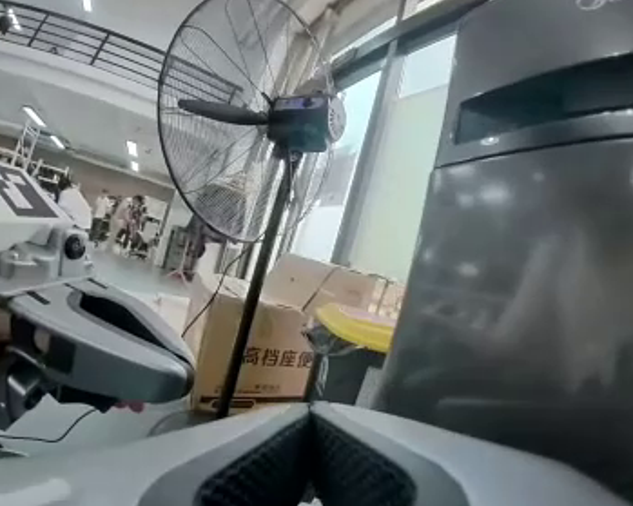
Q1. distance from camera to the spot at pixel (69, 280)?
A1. Roughly 14.5 cm.

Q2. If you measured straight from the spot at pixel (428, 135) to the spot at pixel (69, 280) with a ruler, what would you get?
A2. Roughly 168.5 cm.

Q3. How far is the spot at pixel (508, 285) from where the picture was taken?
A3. Roughly 8.5 cm.

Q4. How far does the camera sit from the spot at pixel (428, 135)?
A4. Roughly 145.4 cm.

